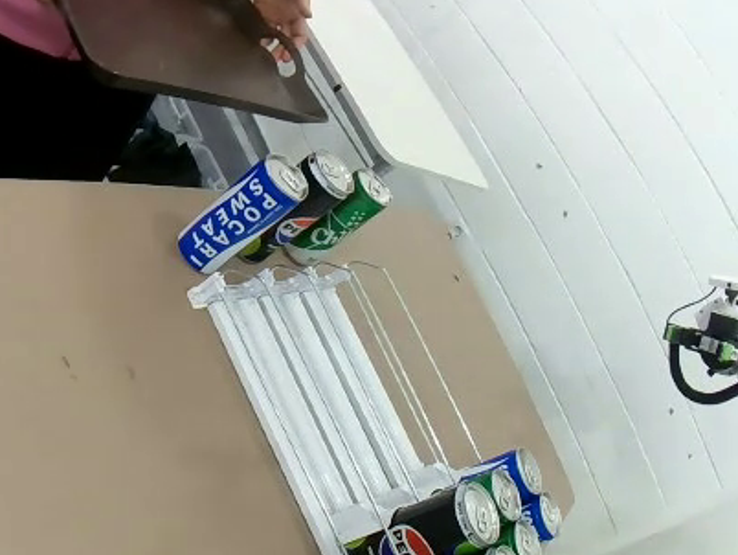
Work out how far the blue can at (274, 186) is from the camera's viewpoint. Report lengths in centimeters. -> around 55.1 centimeters
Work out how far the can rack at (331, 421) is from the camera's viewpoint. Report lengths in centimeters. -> around 66.7 centimeters
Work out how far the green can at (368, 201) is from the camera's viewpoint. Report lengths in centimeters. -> around 68.0 centimeters
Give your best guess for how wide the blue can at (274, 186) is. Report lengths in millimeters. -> around 48 millimeters
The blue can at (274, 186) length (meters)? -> around 0.134 meters
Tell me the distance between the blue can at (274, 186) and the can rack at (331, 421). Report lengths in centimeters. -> around 24.3 centimeters
